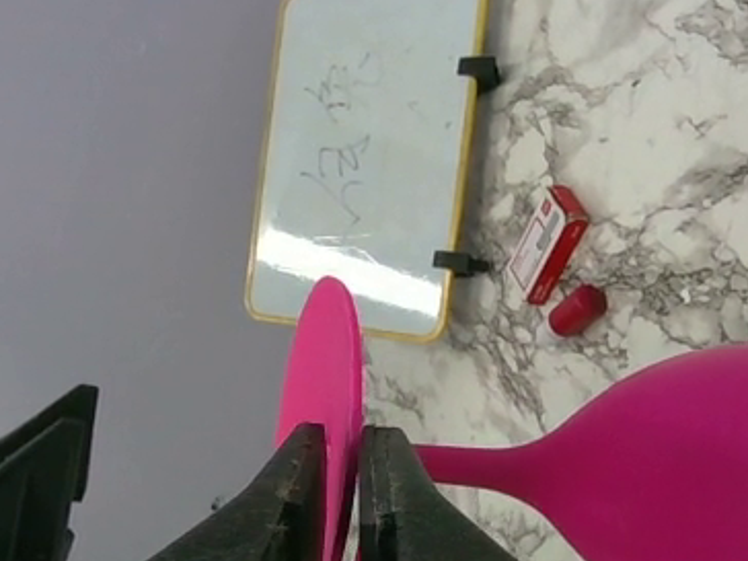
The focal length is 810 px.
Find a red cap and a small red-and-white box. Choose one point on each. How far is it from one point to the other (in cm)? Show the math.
Red cap: at (580, 307), depth ~ 46.9 cm
Small red-and-white box: at (553, 231), depth ~ 50.5 cm
Offset across the image ~ 4.9 cm
Depth offset = 50.5 - 46.9 = 3.6 cm
Distance = sqrt(offset across the image**2 + depth offset**2) = sqrt(4.9**2 + 3.6**2) = 6.1 cm
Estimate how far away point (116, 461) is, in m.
0.856
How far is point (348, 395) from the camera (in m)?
0.147
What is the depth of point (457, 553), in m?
0.086
